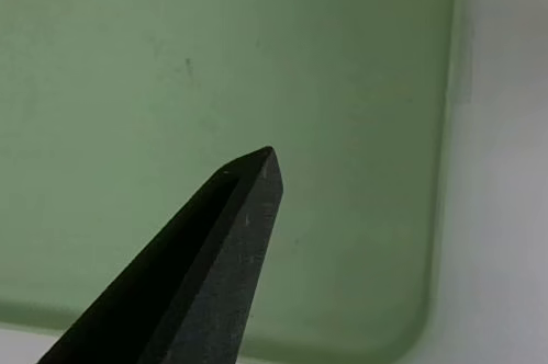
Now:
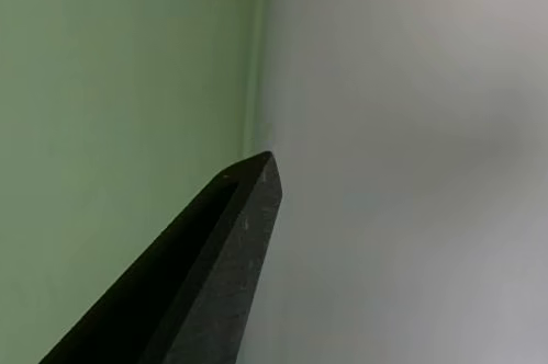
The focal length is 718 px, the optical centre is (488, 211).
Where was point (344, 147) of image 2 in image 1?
[546, 56]
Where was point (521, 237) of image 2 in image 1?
out of view
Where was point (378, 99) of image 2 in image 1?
out of view
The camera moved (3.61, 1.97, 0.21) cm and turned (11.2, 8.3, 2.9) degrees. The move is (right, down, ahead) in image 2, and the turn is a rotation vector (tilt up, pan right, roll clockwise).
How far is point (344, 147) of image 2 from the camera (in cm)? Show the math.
Match in image 1: (546, 56)
Lens distortion: small
Without the rotation = (546, 56) rotated by (-11.2, -8.3, -2.9) degrees = (437, 199)
Parallax in x = 437 - 344 = 93 px
Pixels from centre = 437 - 488 = -51 px
Depth = (focal length * move right - pixels from centre * move ahead) / parallax = (718 * 3.61 - (-51) * 0.21) / 93 = (2591.98 - (-10.71)) / 93 = 2602.69 / 93 = 28.0 cm
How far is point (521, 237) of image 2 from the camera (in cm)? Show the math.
Match in image 1: out of view, so can't triangulate
Depth ~ 27.7 cm
